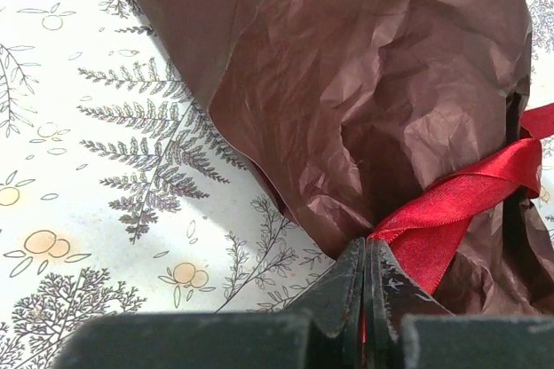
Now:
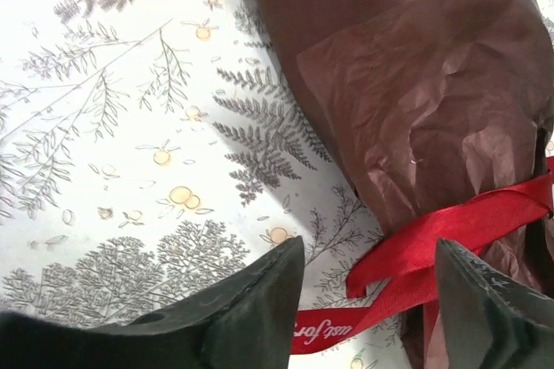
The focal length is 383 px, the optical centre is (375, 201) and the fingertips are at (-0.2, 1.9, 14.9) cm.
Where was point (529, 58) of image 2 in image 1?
[490, 7]
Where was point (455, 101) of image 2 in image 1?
[394, 80]
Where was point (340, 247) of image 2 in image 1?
[268, 275]
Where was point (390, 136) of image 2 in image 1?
[319, 145]
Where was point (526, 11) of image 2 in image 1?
out of view
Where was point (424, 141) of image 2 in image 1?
[359, 137]
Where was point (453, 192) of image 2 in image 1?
[401, 194]
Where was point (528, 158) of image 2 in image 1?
[497, 136]
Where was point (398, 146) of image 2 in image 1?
[331, 152]
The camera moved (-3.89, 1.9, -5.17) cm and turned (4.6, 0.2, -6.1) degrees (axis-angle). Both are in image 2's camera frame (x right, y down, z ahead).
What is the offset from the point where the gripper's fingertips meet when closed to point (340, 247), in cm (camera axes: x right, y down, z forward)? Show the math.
Match in image 1: (268, 275)
Lens distortion: small
With the camera's turn undone = (268, 275) rotated by (-4.6, -0.2, 6.1) degrees = (256, 295)
Parallax in x = 256 - 340 = -84 px
Pixels from centre = 256 - 375 = -119 px
Depth = (focal length * move right - pixels from centre * move ahead) / parallax = (383 * (-3.89) - (-119) * (-5.17)) / (-84) = (-1489.87 - 615.23) / (-84) = -2105.1 / (-84) = 25.1 cm
Right of the camera = (x - centre x) * depth / focal length = (340 - 375) * 25.1 / 383 = -2.3 cm
Down from the camera = (y - centre y) * depth / focal length = (247 - 201) * 25.1 / 383 = 3.0 cm
From the fingertips = (right, down, depth) - fingertips = (-2.3, 3.0, 25.1) - (-0.2, 1.9, 14.9) = (-2.1, 1.1, 10.2) cm
Between the fingers? no
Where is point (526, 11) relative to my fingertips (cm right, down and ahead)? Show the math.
Match in image 1: out of view, so can't triangulate
Estimated depth ≈ 25.3 cm
Right of the camera ≈ 10.1 cm
Down from the camera ≈ -12.7 cm
From the fingertips = (right, down, depth) - fingertips = (10.1, -12.7, 25.3) - (-0.2, 1.9, 14.9) = (10.3, -14.6, 10.4) cm
Between the fingers? no
